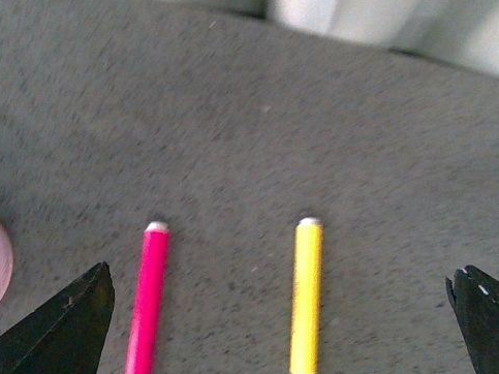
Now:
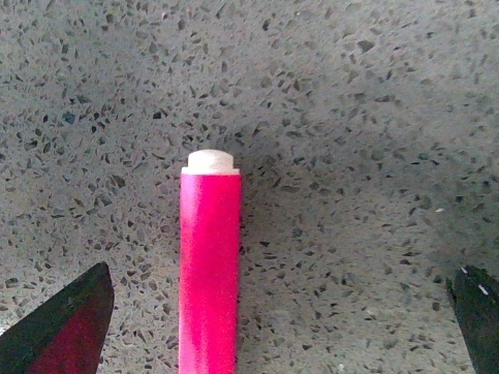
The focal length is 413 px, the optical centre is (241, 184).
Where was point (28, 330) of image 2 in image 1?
on the gripper
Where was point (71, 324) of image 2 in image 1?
on the gripper
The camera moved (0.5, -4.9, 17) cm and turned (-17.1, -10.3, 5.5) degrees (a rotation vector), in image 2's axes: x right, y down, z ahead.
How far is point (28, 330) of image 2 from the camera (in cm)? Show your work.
Match in image 1: it moves with the camera, so can't triangulate
Depth ~ 7.3 cm
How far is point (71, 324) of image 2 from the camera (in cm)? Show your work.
Match in image 1: it moves with the camera, so can't triangulate
Depth ~ 7.9 cm
